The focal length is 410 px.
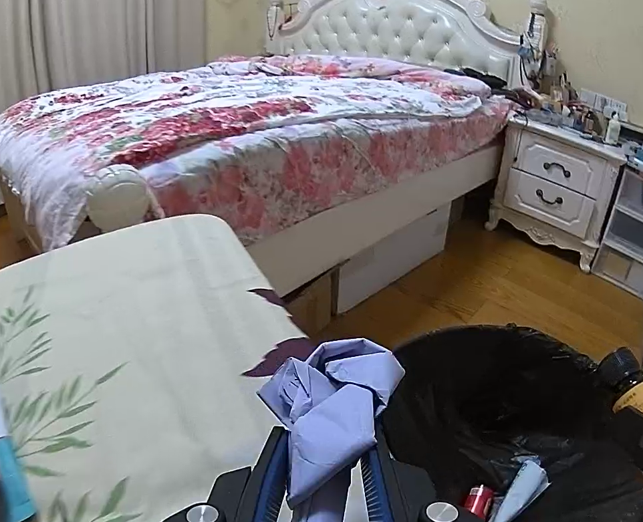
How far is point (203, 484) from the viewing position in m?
0.151

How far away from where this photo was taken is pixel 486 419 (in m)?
0.366

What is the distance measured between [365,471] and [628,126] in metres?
2.067

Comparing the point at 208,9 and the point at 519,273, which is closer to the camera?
the point at 519,273

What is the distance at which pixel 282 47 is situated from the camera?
105.99 inches

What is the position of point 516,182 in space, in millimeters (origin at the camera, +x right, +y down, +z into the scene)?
(850, -378, 1655)

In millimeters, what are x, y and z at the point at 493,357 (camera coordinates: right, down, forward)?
(162, 86, 354)

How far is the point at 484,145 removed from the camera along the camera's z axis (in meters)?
1.522

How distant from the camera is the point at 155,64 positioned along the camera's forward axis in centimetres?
267.7

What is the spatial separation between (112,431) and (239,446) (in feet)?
0.217

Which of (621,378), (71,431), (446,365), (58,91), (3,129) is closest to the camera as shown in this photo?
(621,378)

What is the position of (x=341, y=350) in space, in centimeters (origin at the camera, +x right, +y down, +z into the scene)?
(0.6, 2.8, 12.6)

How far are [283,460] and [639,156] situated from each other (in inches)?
73.07

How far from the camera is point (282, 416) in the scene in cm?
10.8

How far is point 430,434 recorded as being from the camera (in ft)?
1.087

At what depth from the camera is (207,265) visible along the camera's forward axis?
30.6cm

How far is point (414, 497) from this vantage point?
0.247ft

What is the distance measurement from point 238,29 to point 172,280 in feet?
10.954

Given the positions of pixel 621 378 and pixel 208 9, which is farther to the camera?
pixel 208 9

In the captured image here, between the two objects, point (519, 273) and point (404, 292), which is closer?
point (404, 292)

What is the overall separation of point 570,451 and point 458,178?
4.178 feet

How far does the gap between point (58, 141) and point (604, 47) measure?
222.2 cm

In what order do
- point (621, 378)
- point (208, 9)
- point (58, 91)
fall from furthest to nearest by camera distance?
point (208, 9)
point (58, 91)
point (621, 378)
